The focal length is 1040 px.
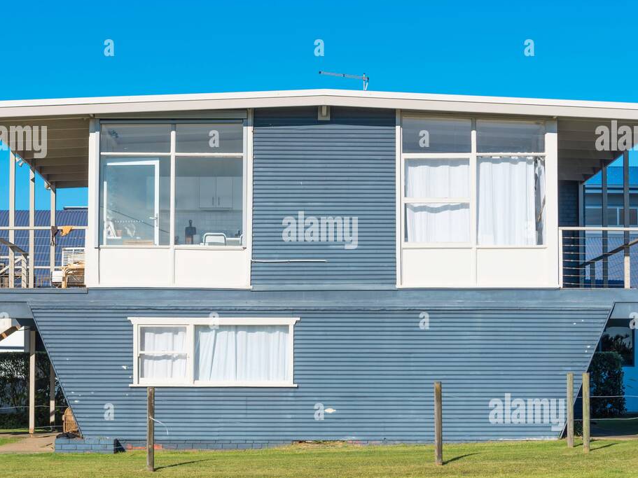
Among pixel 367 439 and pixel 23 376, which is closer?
pixel 367 439

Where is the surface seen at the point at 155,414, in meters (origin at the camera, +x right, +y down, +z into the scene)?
(-2.80, 3.00, 17.72)

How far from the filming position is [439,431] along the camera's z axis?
14363 mm

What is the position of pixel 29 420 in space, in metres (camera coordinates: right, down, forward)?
(-6.22, 3.90, 22.33)

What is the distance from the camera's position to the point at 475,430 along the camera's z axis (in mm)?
17522

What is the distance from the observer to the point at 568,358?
17.6 meters

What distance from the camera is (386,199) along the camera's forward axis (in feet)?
58.2

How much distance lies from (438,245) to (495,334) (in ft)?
5.93

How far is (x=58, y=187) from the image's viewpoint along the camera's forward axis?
24.0m

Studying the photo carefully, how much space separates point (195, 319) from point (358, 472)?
4971mm

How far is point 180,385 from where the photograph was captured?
57.9ft

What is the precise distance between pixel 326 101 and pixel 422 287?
3541 millimetres

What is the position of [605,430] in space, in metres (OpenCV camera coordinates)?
(5.53, 3.69, 20.02)

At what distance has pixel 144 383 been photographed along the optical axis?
1767 cm

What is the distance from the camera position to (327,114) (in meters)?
17.8

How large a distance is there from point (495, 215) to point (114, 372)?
23.2 feet

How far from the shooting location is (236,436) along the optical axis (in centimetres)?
1755

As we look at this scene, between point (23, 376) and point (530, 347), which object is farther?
point (23, 376)

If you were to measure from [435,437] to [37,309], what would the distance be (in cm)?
713

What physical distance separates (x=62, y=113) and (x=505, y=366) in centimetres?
866
